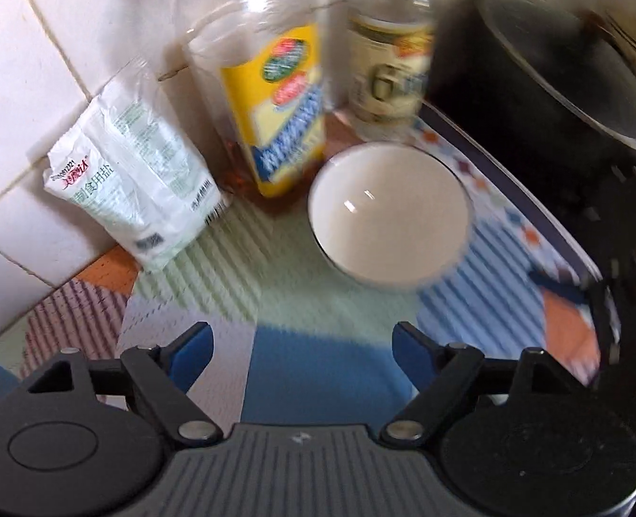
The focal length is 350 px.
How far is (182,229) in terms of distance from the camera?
10.46 inches

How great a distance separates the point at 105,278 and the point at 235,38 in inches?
9.63

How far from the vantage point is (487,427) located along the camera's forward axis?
61mm

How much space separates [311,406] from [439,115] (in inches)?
12.56

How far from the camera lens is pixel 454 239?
24.3 cm

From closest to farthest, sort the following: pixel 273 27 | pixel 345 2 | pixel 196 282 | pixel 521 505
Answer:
pixel 521 505 → pixel 273 27 → pixel 345 2 → pixel 196 282

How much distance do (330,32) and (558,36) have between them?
27.8cm

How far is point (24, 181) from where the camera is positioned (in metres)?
0.192

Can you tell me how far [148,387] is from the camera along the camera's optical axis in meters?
0.072

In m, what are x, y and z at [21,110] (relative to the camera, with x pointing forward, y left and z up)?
(0.151, 0.188, 0.096)

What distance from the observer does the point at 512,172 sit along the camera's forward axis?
0.337 m

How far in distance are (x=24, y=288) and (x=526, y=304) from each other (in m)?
0.479

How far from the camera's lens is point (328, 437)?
63 mm

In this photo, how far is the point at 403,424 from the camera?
66 millimetres

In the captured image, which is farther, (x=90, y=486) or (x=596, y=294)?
(x=596, y=294)

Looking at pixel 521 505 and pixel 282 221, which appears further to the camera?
pixel 282 221

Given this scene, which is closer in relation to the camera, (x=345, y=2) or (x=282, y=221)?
(x=345, y=2)

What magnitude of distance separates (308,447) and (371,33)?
0.843 ft

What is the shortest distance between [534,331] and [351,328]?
16.2 centimetres

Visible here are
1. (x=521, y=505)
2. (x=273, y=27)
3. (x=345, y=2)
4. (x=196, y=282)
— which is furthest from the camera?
(x=196, y=282)

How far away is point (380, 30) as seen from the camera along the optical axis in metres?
0.212

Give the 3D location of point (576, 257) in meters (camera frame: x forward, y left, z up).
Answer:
(0.283, -0.257, 0.001)

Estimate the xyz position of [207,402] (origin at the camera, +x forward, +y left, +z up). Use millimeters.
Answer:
(248, 85, -112)
